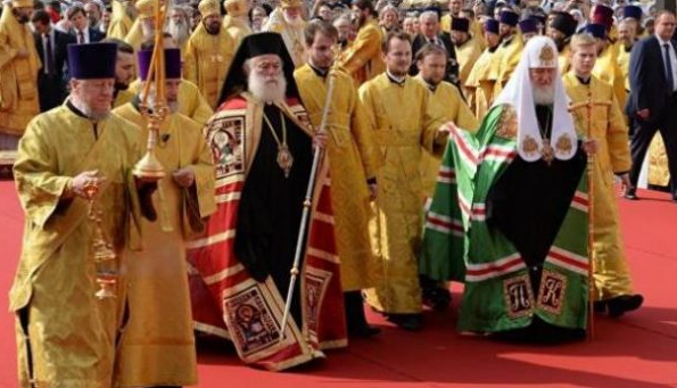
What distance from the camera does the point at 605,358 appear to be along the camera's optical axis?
830cm

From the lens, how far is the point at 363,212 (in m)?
8.75

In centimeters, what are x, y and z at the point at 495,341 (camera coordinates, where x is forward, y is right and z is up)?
(868, 92, -87)

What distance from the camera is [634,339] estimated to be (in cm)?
876

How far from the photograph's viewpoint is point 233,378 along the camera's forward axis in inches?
306

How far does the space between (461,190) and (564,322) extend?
1.00 metres

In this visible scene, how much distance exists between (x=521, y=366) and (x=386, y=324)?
119 cm

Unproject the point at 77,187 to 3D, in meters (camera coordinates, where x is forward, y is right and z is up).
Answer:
(5.68, -1.00, 0.03)

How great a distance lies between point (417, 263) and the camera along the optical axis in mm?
9039

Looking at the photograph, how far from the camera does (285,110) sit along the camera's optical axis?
802 cm

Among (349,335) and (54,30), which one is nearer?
(349,335)

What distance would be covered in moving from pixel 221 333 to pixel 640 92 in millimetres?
6716

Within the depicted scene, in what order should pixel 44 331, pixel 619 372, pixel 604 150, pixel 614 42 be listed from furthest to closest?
pixel 614 42 → pixel 604 150 → pixel 619 372 → pixel 44 331

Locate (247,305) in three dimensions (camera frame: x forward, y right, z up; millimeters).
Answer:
(7918, -486, -596)

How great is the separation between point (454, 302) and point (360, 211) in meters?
1.35

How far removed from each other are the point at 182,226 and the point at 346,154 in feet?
6.52

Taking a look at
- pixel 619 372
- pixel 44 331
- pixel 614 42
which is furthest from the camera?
pixel 614 42

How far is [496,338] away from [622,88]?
656 cm

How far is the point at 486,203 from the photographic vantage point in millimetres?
8571

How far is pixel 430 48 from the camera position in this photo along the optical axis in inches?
370

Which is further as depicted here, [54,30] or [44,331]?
[54,30]

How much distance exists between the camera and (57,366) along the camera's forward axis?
599 cm

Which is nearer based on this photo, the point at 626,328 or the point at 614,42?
the point at 626,328
